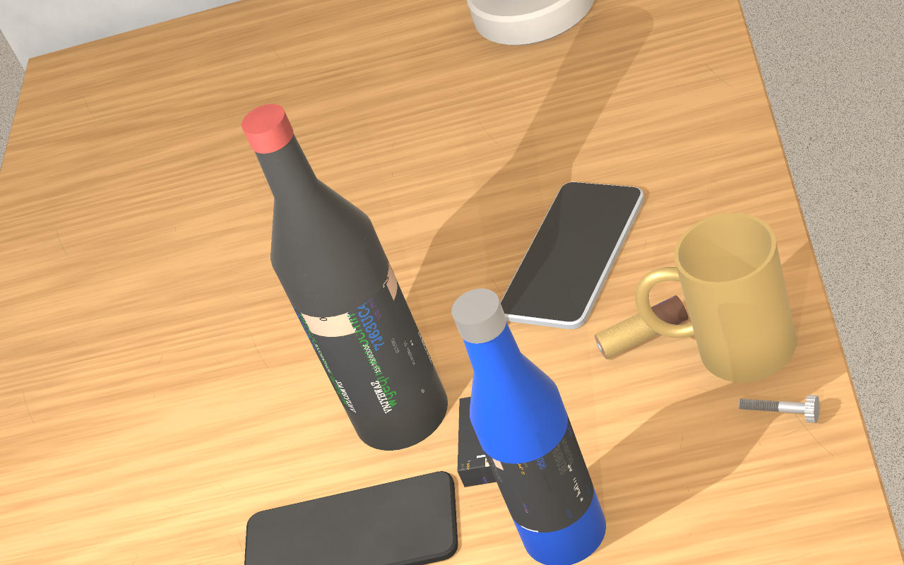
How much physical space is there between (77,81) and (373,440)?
2.287ft

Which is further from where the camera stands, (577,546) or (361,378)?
(361,378)

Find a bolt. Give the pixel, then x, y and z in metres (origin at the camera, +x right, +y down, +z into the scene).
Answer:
(785, 407), at (0.235, 0.088, 1.150)

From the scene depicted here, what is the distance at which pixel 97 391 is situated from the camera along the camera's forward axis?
1.388 m

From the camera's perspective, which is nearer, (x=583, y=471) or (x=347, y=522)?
(x=583, y=471)

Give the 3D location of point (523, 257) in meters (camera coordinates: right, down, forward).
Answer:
(0.059, -0.021, 1.345)

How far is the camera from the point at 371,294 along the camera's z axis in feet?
3.756

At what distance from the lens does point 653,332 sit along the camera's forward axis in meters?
1.239

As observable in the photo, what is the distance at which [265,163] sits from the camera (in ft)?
3.543

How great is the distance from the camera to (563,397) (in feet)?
4.044

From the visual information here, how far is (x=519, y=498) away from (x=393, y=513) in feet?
0.475

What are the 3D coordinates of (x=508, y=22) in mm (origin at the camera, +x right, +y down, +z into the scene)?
(53, -246, 1544)

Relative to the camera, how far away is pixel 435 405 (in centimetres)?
123.9

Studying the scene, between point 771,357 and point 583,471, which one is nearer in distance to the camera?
point 583,471

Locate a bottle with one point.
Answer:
(346, 295)

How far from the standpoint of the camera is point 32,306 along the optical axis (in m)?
1.497

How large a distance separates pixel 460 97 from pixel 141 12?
43.8 centimetres

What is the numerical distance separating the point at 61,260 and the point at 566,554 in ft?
2.116

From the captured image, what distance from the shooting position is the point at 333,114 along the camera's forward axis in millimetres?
1574
